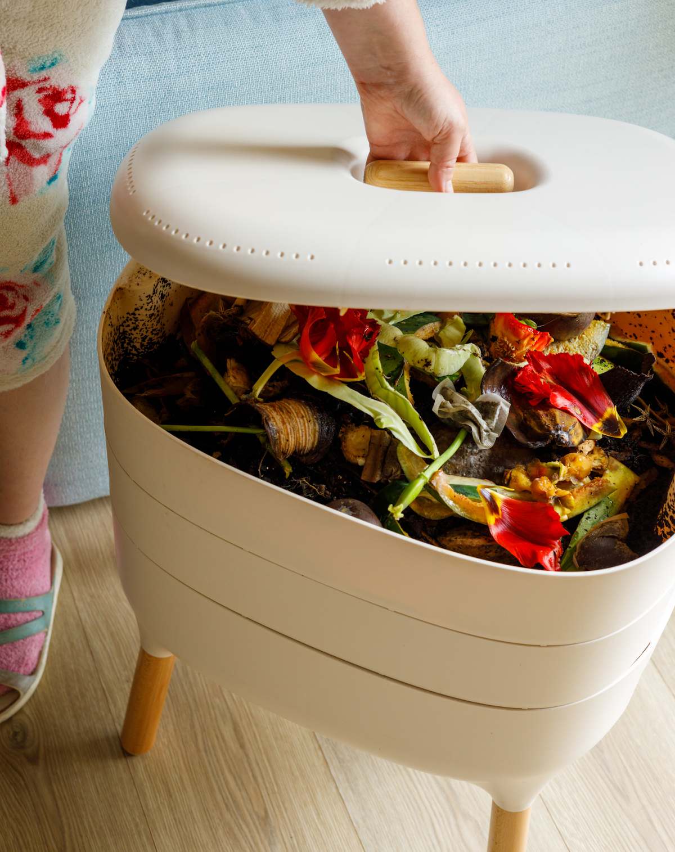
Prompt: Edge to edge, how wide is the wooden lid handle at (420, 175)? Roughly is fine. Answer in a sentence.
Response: The wooden lid handle at (420, 175) has a width of 20 mm.

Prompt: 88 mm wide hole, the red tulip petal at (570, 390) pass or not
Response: yes

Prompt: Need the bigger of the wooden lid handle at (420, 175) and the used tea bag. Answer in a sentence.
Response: Between the used tea bag and the wooden lid handle at (420, 175), the bigger item is the wooden lid handle.

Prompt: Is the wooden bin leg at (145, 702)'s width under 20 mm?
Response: no

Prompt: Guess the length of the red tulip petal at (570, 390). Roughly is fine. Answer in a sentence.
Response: A ruler laid along the red tulip petal at (570, 390) would read about 93 mm.

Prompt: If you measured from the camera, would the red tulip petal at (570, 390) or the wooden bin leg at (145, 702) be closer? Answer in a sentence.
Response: Checking the red tulip petal at (570, 390) against the wooden bin leg at (145, 702), the one with less depth is the red tulip petal.

